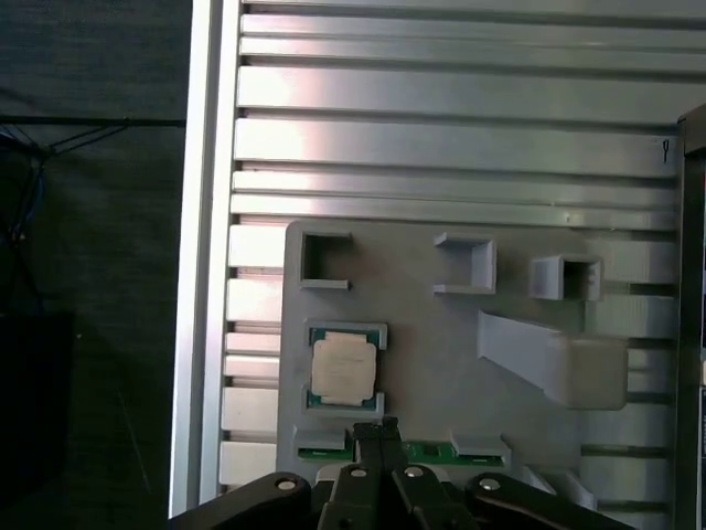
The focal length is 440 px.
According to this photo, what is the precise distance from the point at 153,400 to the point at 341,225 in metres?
1.058

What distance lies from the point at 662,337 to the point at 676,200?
0.101 meters

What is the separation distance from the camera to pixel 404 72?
32.7 centimetres

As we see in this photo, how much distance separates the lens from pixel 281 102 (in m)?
0.326

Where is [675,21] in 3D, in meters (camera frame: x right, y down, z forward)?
(0.242, -0.185, 0.324)

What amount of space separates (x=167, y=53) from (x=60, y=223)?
0.552 metres

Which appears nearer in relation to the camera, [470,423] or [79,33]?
[470,423]

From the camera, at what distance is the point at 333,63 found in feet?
1.078

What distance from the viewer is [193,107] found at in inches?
12.83

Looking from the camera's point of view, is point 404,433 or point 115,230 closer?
point 404,433

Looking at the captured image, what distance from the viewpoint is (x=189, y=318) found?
1.059ft

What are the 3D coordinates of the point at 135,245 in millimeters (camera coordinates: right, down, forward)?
(-583, -65, 1177)

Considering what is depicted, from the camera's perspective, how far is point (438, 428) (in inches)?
12.30

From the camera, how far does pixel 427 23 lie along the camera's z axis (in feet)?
1.073

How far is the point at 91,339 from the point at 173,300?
9.71 inches

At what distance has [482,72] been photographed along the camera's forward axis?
0.326 metres

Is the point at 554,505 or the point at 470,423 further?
the point at 470,423
